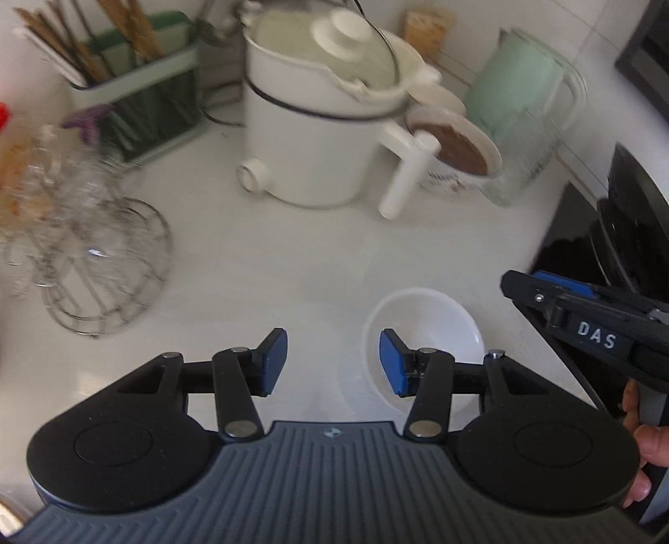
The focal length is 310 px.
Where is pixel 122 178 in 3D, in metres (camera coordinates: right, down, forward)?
(-0.258, -0.103, 0.308)

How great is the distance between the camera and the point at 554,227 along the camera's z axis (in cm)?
45.6

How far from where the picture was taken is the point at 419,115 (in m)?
0.407

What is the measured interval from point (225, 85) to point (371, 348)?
48.9cm

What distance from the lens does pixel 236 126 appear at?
41.6 cm

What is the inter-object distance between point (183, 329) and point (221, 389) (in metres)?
0.217

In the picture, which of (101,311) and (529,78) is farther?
(529,78)

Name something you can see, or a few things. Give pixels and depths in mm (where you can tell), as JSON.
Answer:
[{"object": "wire glass rack", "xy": [80, 251]}, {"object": "small empty white bowl", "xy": [422, 324], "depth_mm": 292}]

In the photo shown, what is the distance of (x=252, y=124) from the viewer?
0.284 meters

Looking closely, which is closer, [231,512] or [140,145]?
[231,512]

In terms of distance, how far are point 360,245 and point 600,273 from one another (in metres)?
0.429

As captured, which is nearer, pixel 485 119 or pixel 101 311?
pixel 101 311

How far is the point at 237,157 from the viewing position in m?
0.382

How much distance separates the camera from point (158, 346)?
247 millimetres

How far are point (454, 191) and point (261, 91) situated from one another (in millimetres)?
264

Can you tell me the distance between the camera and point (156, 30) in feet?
0.859

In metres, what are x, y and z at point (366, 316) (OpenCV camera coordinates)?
(0.031, 0.052, 0.306)

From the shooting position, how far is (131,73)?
0.239 metres
